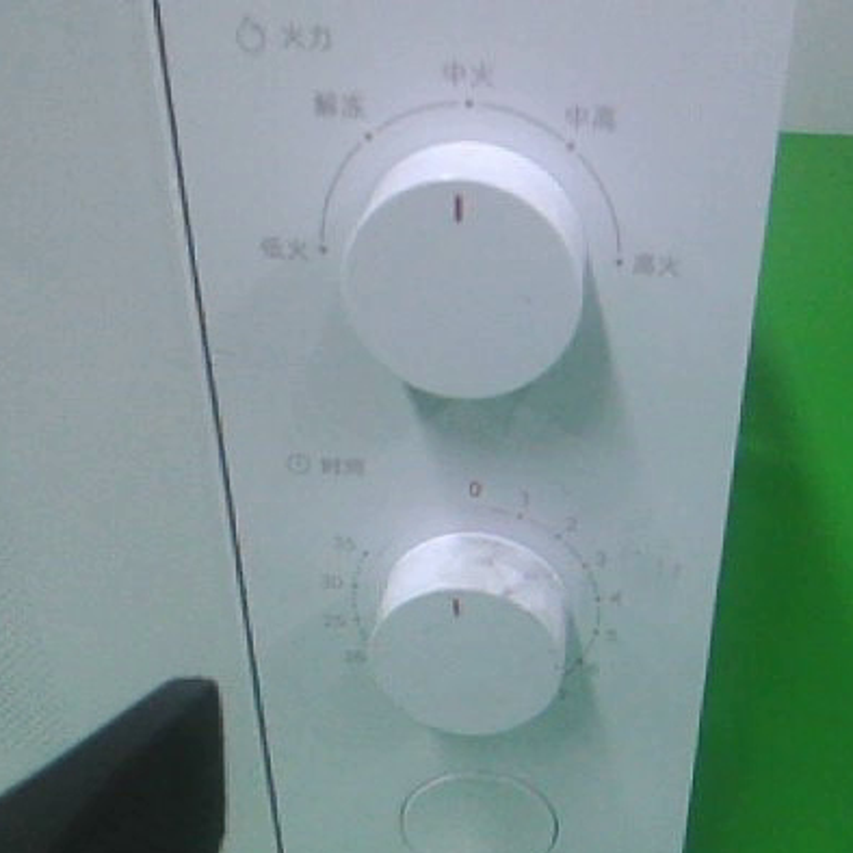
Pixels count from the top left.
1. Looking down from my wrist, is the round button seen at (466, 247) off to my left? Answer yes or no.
Yes
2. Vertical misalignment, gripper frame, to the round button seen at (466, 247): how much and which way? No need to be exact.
Up by 47 mm
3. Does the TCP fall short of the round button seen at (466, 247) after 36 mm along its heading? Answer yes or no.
Yes
